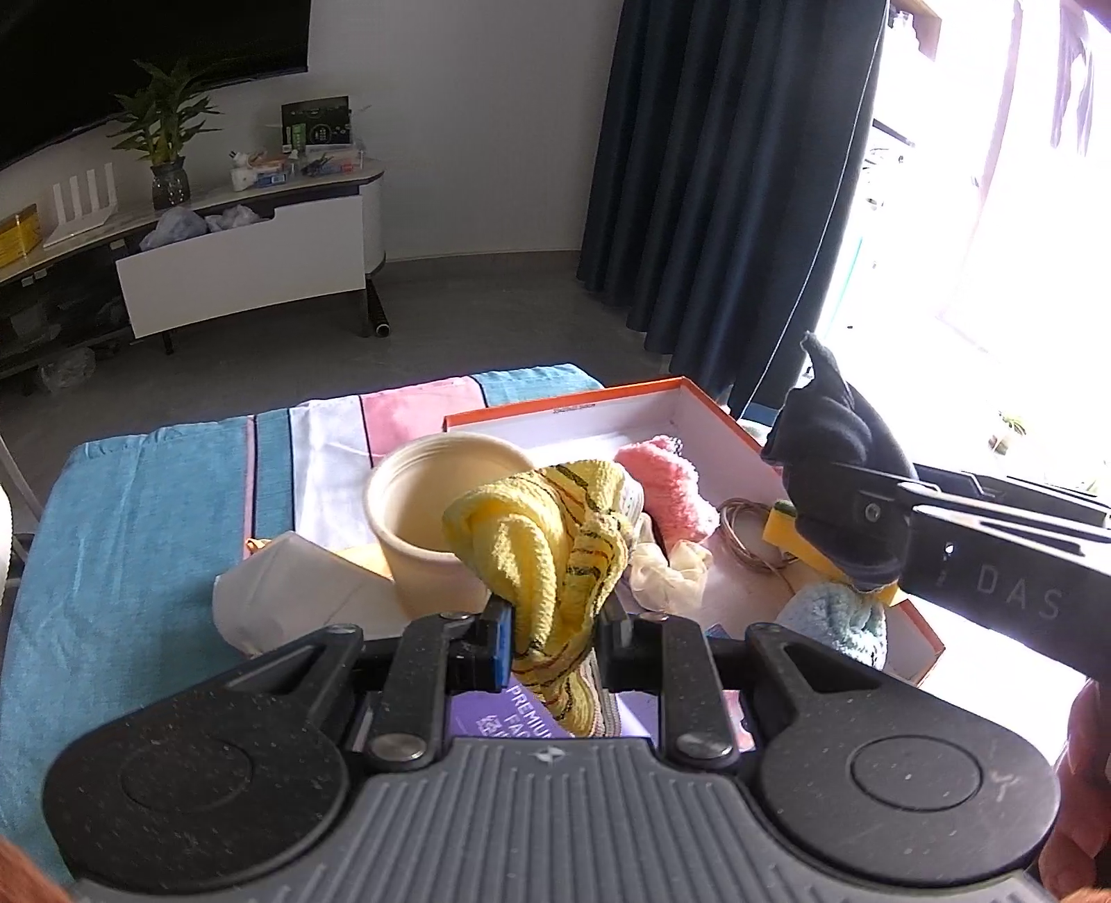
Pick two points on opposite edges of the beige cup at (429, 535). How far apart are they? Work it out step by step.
Physical size ≈ 9.6 cm
Edges: (404, 607), (465, 432)
Apparent size = √((465 - 404)² + (607 - 432)²) = 185 px
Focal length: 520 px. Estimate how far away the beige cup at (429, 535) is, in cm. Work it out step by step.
Distance = focal length × physical size / apparent size = 520 × 9.6 / 185 = 27.0 cm
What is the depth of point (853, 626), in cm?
24.7
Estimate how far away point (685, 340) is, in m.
1.173
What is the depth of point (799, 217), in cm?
79.7
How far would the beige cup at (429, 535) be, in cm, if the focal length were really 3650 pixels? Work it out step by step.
Distance = focal length × physical size / apparent size = 3650 × 9.6 / 185 = 189.4 cm
